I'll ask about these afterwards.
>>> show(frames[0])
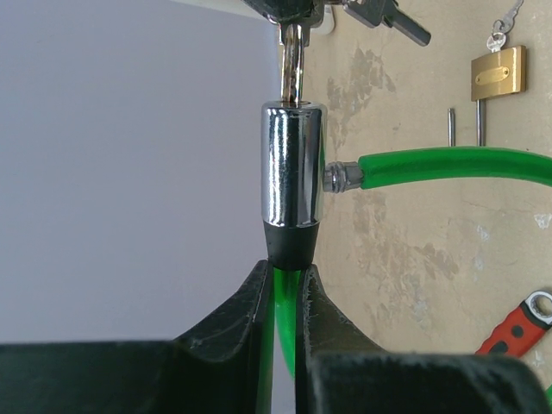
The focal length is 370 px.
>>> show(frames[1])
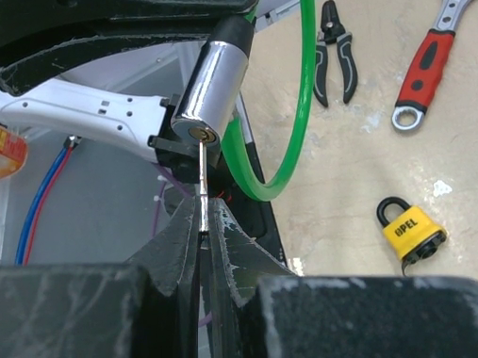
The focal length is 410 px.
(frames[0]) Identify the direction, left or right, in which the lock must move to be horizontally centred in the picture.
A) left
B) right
A

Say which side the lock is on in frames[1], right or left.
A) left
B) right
B

